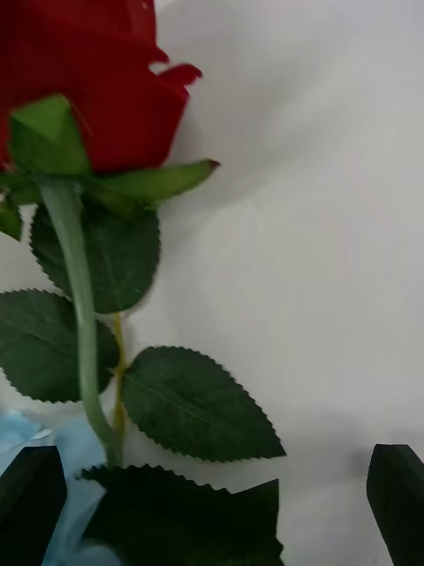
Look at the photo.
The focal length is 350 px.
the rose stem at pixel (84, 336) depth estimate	9.5 cm.
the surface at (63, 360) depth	11.7 cm.
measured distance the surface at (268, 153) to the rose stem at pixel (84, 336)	7.9 cm.
